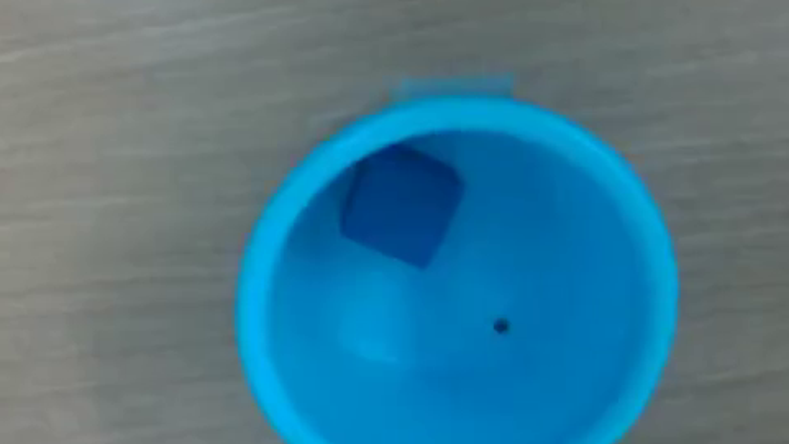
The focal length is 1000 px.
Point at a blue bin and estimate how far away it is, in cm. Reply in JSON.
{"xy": [458, 308], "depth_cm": 30.2}
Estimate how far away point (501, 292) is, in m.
0.30
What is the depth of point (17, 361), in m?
0.31
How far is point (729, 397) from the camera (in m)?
0.31
